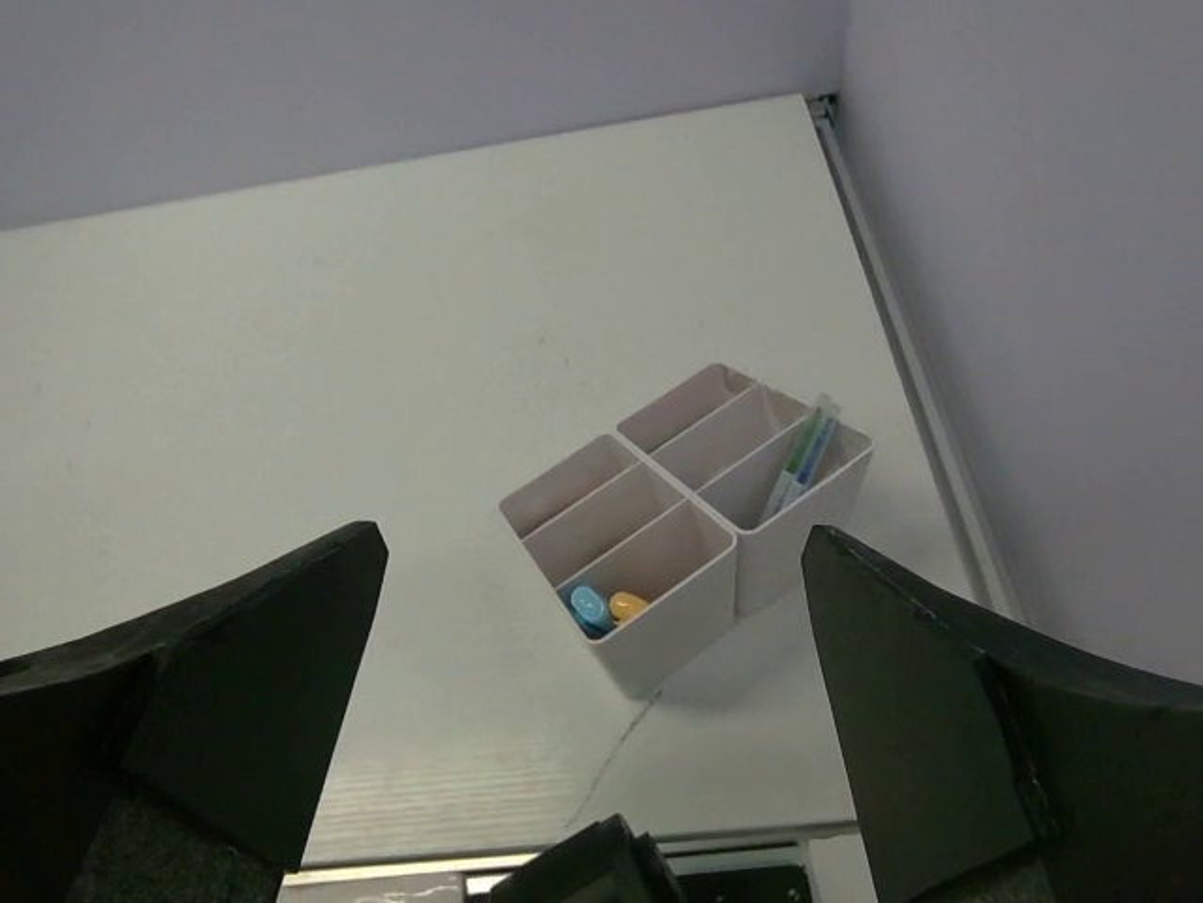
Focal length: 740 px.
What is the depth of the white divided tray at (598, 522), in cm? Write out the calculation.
True size ≈ 15.7 cm
Edges: (633, 415), (771, 601)
Size in the image = √((771 − 633)² + (601 − 415)²) = 232 px
Depth = focal length × true size / size in the image = 740 × 15.7 / 232 = 50.1 cm
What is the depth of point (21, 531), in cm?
62.5
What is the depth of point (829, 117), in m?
0.79
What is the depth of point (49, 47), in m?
0.70
